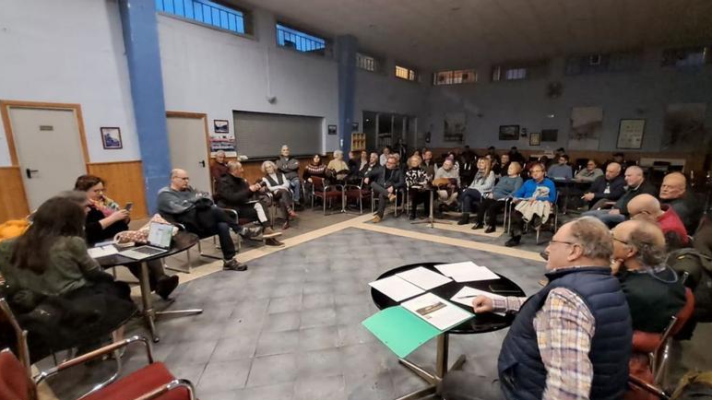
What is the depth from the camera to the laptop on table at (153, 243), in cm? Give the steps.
Edges: (118, 253), (176, 227)
Actual span across the line of sight ≈ 47.2 cm
Span in pixels = √((176 − 118)² + (253 − 227)²) = 64 px
Focal length ≈ 350 px
Distance = focal length × actual span ÷ span in pixels = 350 × 47.2 ÷ 64 = 258.1 cm
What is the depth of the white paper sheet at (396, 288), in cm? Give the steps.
Edges: (368, 284), (424, 291)
Actual span across the line of sight ≈ 30.8 cm
Span in pixels = √((424 − 368)² + (291 − 284)²) = 56 px
Distance = focal length × actual span ÷ span in pixels = 350 × 30.8 ÷ 56 = 192.5 cm
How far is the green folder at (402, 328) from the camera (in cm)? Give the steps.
Edges: (361, 323), (442, 332)
Actual span across the line of sight ≈ 35.2 cm
Span in pixels = √((442 − 361)² + (332 − 323)²) = 81 px
Distance = focal length × actual span ÷ span in pixels = 350 × 35.2 ÷ 81 = 152.1 cm
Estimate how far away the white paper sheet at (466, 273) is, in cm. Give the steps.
Edges: (434, 266), (499, 277)
Actual span across the line of sight ≈ 39.8 cm
Span in pixels = √((499 − 434)² + (277 − 266)²) = 66 px
Distance = focal length × actual span ÷ span in pixels = 350 × 39.8 ÷ 66 = 211.1 cm
